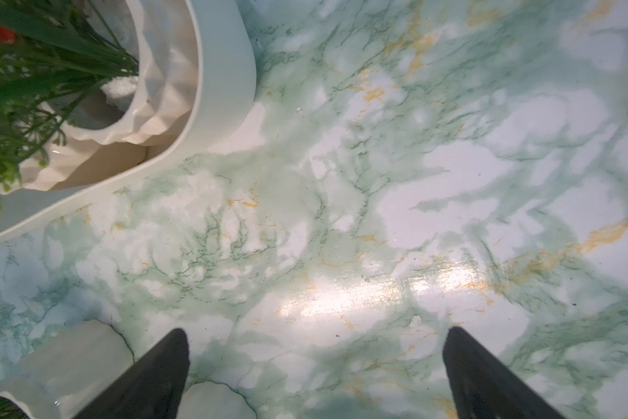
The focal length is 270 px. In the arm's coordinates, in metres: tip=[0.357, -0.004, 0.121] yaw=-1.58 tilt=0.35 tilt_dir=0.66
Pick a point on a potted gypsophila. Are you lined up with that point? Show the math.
Potted gypsophila: pixel (10, 57)
Going straight down, the gripper lands at: (341, 234)
Error right in the image ~ -0.110 m
Error up in the image ~ 0.092 m
Image right, in the arm's axes = (cos(yaw), sin(yaw)) = (cos(-1.58), sin(-1.58)) = (-0.009, -1.000)
Image up, in the arm's axes = (-sin(yaw), cos(yaw)) = (1.000, -0.009)
Move = error right * image right + error up * image up = -0.110 * (-0.009, -1.000) + 0.092 * (1.000, -0.009) = (0.093, 0.109) m
Goal = tip + move = (0.357, -0.004) + (0.093, 0.109) = (0.450, 0.105) m
Distance to move = sqrt(0.093**2 + 0.109**2) = 0.143 m
Lined up (within 0.02 m)? 0.143 >= 0.02, so no
